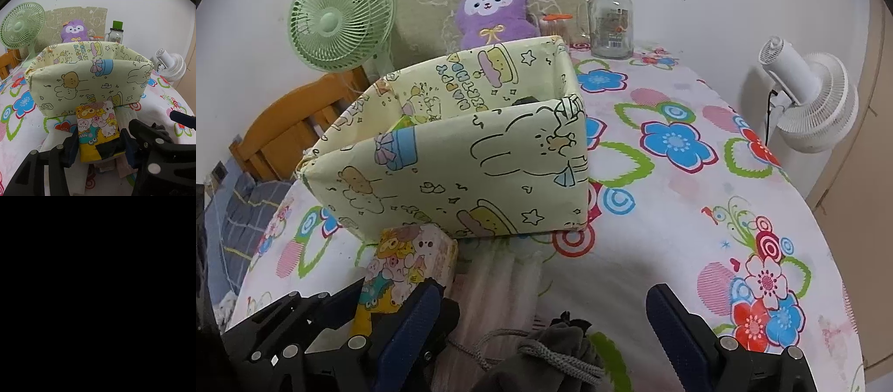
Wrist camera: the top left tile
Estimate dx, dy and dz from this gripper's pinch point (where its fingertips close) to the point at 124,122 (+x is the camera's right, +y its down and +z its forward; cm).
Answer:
(4.4, -0.2, 3.1)

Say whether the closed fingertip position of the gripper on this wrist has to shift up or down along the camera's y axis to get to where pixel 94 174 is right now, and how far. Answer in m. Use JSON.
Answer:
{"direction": "down", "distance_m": 0.059}

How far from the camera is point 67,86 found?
0.11m

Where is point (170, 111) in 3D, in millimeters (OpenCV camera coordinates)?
(185, 32, 183)

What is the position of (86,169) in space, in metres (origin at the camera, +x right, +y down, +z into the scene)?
(-0.015, 0.087, 0.089)

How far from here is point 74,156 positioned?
0.07 m

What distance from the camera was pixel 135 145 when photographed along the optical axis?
0.07 metres

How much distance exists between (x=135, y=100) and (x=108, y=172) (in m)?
0.14

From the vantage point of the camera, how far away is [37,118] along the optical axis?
151 millimetres

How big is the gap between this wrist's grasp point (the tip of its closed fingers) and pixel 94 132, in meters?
0.03

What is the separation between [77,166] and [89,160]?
0.03 m

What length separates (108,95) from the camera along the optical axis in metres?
0.15

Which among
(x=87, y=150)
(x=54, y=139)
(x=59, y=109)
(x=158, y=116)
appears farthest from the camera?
(x=158, y=116)

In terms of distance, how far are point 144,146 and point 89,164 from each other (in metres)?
0.09

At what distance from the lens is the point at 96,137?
9.4cm

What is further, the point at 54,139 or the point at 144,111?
the point at 144,111

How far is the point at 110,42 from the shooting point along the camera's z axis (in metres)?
0.22

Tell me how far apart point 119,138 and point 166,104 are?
193 millimetres

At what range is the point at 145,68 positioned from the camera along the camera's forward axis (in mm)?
124

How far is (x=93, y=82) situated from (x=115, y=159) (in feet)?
0.36

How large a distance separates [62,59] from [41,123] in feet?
0.53

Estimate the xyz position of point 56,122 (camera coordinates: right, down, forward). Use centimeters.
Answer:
(-7.5, 4.2, 15.1)

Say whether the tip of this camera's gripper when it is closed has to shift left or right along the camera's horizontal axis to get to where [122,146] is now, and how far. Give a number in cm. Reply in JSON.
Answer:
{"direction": "right", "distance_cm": 2.3}

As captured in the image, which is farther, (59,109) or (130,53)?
(130,53)

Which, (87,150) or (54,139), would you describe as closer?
(87,150)

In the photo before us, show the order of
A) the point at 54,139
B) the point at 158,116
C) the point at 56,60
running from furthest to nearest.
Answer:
the point at 56,60 → the point at 158,116 → the point at 54,139

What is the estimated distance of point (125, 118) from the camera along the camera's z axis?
16.4 cm
